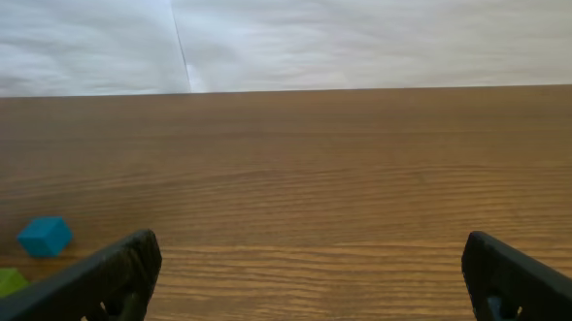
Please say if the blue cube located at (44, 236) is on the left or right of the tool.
left
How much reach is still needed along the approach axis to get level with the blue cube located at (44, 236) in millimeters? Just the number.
145
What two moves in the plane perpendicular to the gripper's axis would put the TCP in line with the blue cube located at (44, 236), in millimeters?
252 to the left; 138 down
